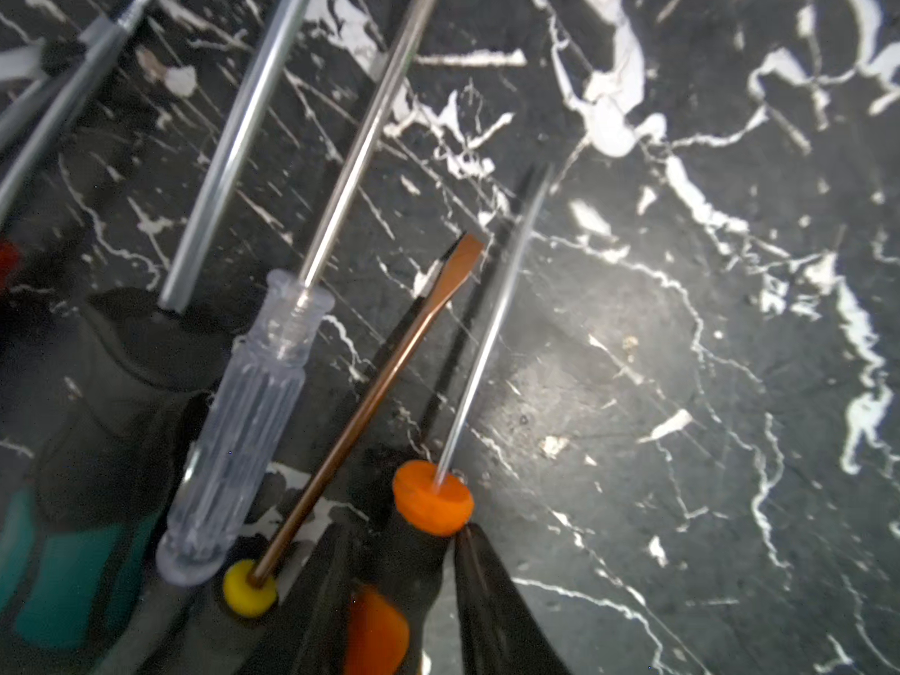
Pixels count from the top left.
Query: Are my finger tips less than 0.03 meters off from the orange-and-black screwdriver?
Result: Yes.
